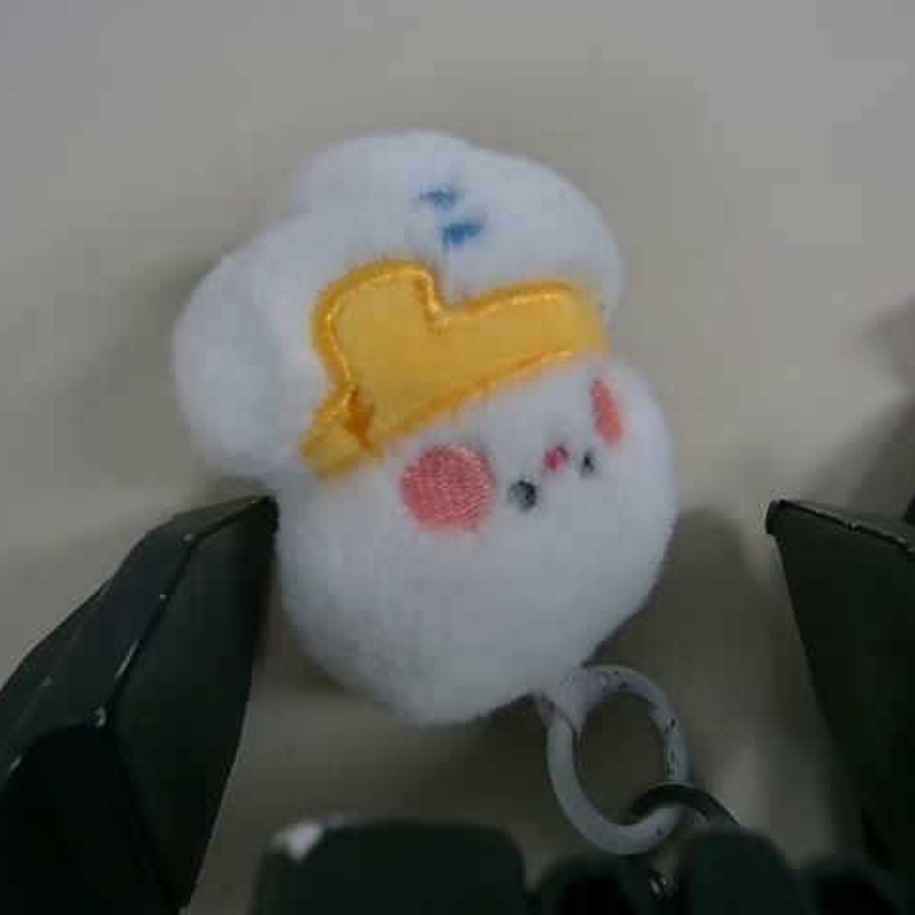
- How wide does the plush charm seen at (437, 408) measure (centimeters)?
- 4.5 centimeters
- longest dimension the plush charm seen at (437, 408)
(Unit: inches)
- 2.9 inches
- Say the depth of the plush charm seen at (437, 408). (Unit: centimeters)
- 8.5 centimeters
